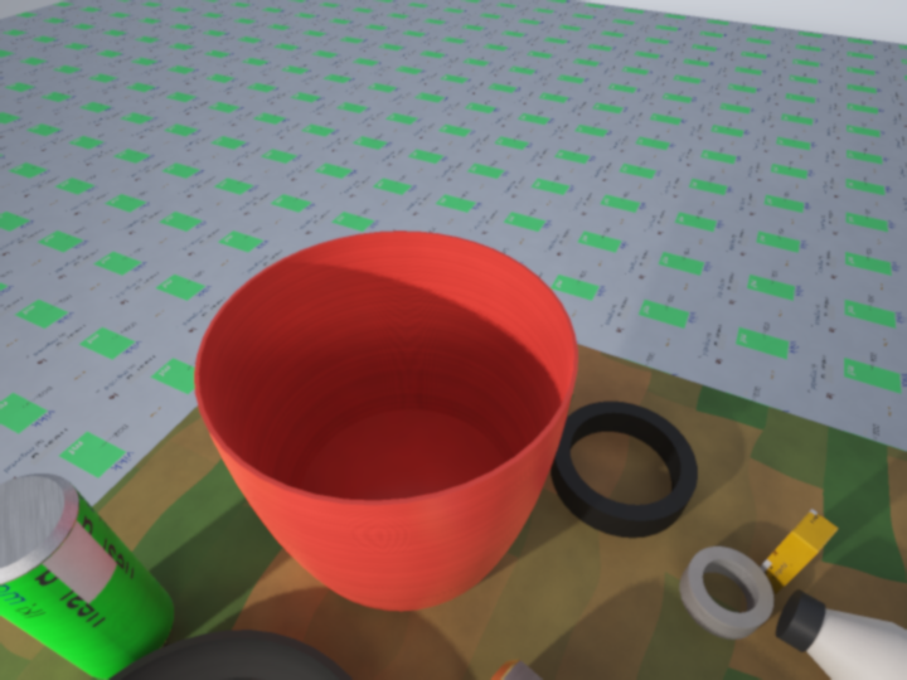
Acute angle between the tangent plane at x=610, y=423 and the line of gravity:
0°
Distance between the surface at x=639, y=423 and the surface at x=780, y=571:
0.128 m
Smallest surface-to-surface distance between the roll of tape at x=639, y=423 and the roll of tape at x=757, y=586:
0.026 m
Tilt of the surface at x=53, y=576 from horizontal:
90°
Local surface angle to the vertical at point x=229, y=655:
40°
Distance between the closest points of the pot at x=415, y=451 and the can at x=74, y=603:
0.062 m
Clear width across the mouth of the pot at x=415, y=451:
0.186 m
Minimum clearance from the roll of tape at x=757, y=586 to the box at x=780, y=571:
0.005 m
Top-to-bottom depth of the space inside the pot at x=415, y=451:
0.156 m
